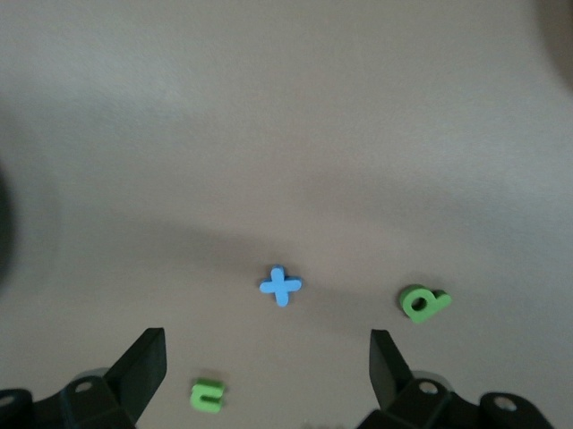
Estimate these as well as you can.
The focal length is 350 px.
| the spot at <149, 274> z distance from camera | 0.26 meters |
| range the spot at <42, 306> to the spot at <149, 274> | 0.09 meters |
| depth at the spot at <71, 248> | 0.26 meters |
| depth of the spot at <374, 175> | 0.24 meters |
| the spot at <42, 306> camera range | 0.27 meters |
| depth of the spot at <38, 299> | 0.27 meters |
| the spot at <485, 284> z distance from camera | 0.26 meters |
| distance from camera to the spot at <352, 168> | 0.24 meters |
